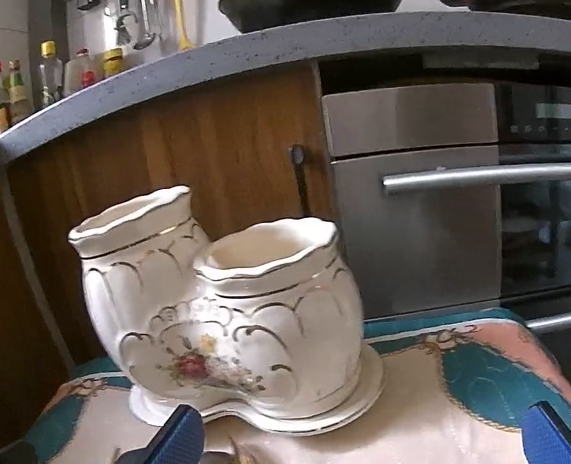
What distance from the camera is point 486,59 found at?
19.26 inches

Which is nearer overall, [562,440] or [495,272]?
[562,440]

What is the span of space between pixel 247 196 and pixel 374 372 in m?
0.290

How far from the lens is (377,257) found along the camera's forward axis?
480mm

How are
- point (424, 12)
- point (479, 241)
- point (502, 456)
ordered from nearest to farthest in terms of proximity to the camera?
point (502, 456) < point (424, 12) < point (479, 241)

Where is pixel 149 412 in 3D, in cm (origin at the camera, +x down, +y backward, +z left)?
(12.0, -24.5, 10.0)

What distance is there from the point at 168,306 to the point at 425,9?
1006mm

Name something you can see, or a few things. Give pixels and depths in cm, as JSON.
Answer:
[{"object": "steel oven", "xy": [524, 213], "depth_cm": 44.1}, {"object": "grey counter", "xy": [428, 33], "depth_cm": 37.2}]

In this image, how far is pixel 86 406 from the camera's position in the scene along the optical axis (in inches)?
11.49

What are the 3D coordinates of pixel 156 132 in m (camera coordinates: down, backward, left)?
(-0.126, -0.461, 0.161)

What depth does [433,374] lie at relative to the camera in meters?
0.245

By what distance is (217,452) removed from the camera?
0.221 m

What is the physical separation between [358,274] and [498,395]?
0.290 meters

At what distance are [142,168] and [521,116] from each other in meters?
0.468

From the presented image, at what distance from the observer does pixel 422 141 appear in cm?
43.4

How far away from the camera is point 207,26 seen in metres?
0.943

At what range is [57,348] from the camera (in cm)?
55.7

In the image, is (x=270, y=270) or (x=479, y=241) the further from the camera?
(x=479, y=241)
